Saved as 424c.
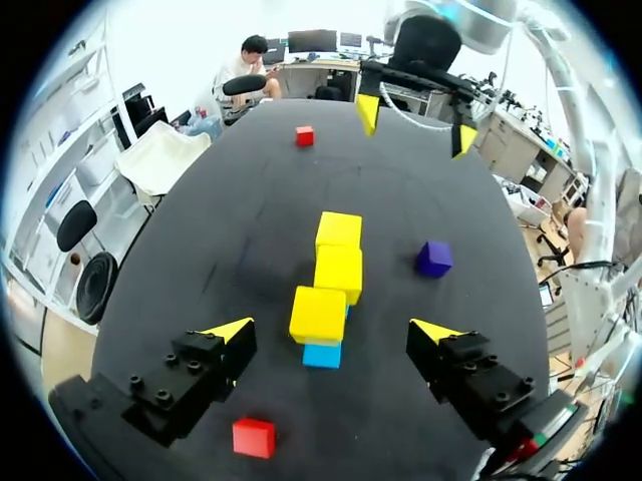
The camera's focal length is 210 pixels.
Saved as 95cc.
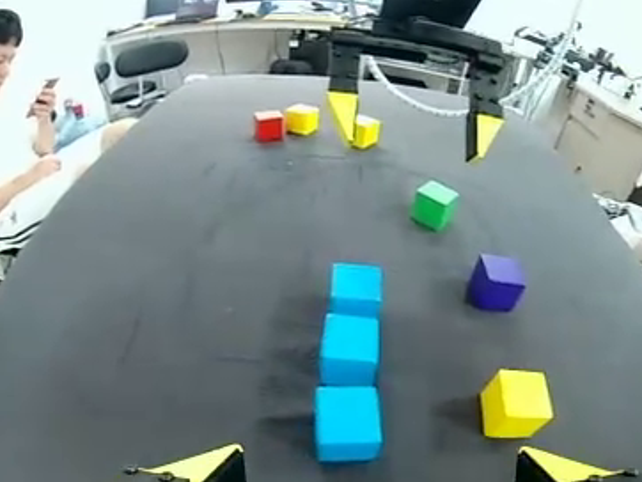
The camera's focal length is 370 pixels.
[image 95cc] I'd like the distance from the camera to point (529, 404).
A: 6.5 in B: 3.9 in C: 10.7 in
A
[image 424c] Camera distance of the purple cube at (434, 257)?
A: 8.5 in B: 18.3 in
A
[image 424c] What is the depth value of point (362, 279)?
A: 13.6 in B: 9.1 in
B
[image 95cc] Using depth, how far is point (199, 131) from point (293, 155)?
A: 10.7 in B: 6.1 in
B
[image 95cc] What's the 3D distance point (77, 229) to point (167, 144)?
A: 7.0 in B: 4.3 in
A
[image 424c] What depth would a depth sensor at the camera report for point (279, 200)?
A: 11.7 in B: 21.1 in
A
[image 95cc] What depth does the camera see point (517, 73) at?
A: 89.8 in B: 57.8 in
A
